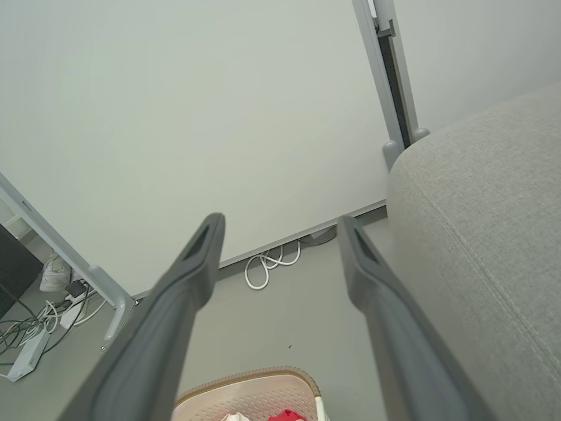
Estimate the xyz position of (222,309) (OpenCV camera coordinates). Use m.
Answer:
(-0.171, 0.290, 0.842)

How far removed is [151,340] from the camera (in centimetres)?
6.2

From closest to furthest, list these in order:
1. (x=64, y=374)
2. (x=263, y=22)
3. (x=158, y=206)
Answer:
(x=263, y=22) → (x=158, y=206) → (x=64, y=374)

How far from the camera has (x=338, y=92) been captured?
647 mm

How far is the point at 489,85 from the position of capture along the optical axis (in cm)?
64.2

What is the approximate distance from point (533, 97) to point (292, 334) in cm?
62.9

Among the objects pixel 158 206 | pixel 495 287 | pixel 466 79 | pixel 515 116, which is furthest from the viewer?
pixel 158 206

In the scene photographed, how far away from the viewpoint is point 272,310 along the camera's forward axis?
76.1cm

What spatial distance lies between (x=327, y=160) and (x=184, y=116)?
36.2cm

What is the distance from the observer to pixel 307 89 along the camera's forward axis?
64.1 centimetres

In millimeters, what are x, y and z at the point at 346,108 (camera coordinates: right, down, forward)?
(154, -240, 666)

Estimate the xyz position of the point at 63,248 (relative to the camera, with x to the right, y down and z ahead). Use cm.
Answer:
(-65.4, 11.4, 85.4)

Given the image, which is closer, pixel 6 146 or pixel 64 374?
pixel 6 146

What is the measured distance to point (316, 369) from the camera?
0.580m

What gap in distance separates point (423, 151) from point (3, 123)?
0.914 m

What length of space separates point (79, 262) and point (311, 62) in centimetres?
88.8

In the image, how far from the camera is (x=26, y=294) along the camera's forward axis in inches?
64.62

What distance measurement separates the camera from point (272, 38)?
58.8 cm

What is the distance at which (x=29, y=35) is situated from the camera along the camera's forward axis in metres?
0.565

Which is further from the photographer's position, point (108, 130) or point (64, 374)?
point (64, 374)

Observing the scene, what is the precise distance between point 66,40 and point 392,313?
2.587ft

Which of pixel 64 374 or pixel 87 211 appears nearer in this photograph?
pixel 87 211

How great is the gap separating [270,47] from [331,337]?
63.7 cm
